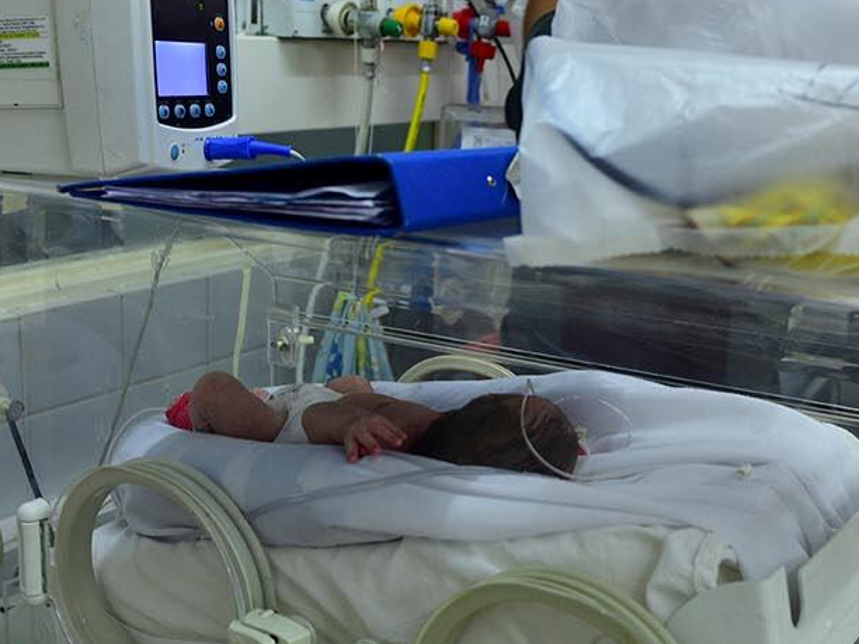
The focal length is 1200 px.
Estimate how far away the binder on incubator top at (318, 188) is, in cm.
85.3
